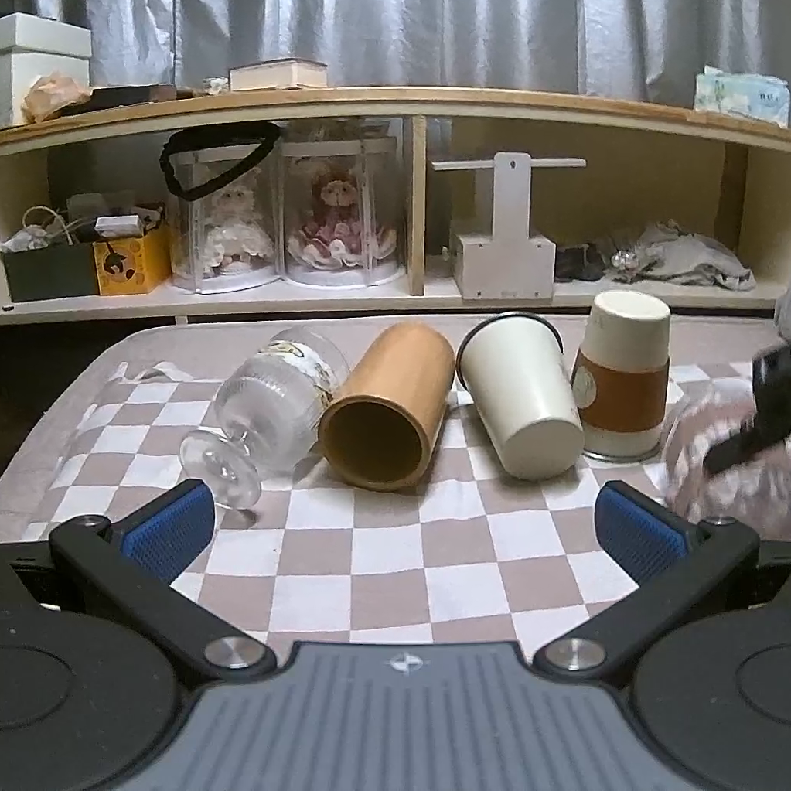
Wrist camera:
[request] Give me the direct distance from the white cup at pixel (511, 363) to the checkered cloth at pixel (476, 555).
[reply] 13.7 cm
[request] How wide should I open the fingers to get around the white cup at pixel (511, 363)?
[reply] 6.5 cm
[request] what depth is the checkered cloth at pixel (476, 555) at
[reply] 30.7 cm
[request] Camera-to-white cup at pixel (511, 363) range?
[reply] 38.9 cm
